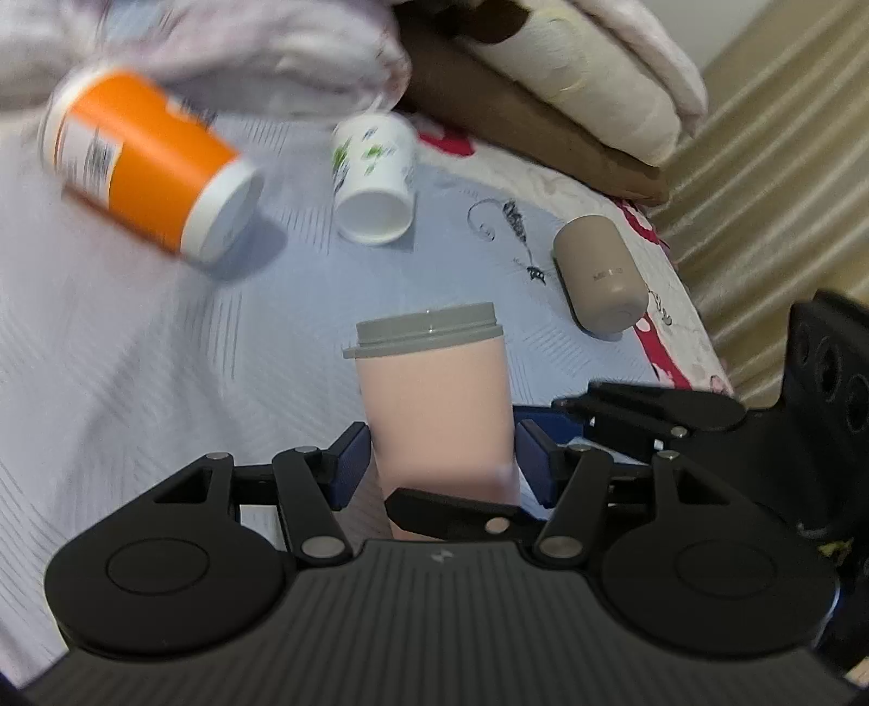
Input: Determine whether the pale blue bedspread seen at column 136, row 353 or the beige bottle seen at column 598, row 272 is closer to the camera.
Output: The pale blue bedspread
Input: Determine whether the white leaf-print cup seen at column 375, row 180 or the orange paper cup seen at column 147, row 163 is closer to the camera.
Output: The orange paper cup
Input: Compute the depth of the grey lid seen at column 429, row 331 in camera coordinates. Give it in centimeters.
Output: 13.9 cm
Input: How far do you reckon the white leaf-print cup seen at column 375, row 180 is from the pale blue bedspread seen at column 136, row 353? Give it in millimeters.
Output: 173 mm
